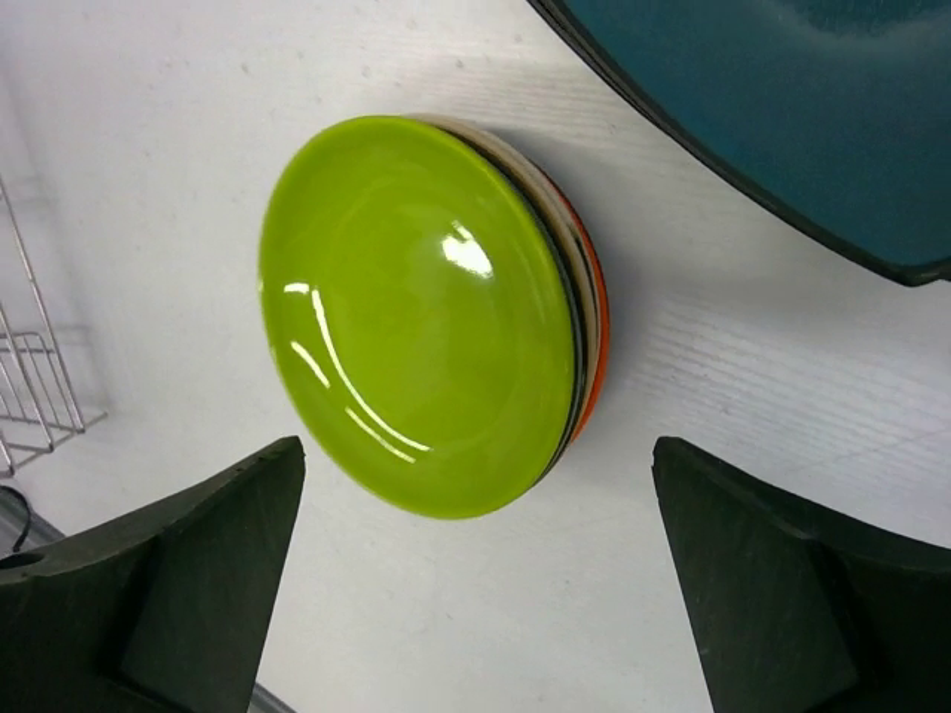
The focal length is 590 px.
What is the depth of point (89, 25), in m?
0.33
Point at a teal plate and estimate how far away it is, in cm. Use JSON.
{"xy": [773, 104], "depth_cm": 16.0}
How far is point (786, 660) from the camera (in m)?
0.09
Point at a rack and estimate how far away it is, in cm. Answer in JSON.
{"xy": [30, 373], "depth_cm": 49.8}
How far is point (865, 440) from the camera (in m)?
0.20
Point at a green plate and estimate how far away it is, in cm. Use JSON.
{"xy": [418, 312], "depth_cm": 21.8}
